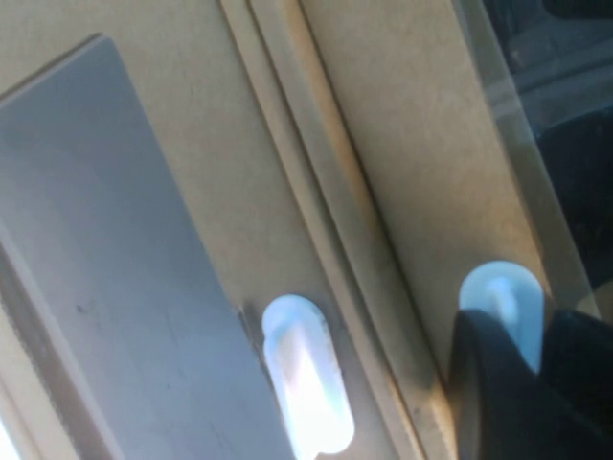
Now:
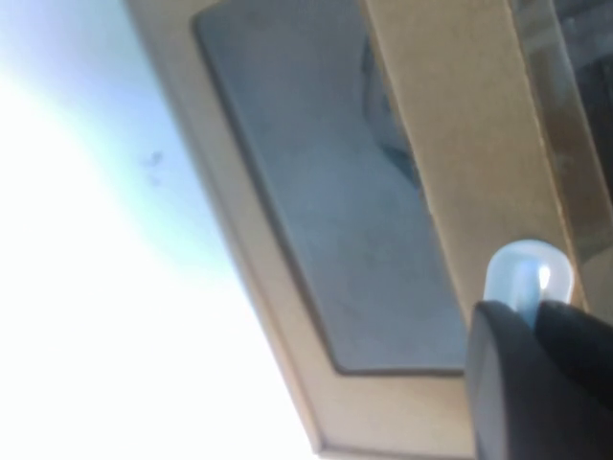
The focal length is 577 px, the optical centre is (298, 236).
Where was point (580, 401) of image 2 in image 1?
on the gripper
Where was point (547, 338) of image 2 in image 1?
on the gripper
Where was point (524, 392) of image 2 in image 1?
on the gripper
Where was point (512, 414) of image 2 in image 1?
on the gripper
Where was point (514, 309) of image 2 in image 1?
moved
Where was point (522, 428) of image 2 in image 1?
on the gripper
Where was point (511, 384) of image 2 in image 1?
on the gripper
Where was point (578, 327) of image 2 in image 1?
on the gripper
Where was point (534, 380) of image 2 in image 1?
on the gripper
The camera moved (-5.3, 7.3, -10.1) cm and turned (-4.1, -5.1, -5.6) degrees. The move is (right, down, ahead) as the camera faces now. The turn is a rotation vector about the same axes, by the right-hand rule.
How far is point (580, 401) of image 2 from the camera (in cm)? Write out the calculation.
Same point in image 1: it moves with the camera, so can't triangulate
Depth by eye ≈ 7.8 cm
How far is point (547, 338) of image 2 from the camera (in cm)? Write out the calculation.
Same point in image 1: it moves with the camera, so can't triangulate
Depth by eye ≈ 10.4 cm
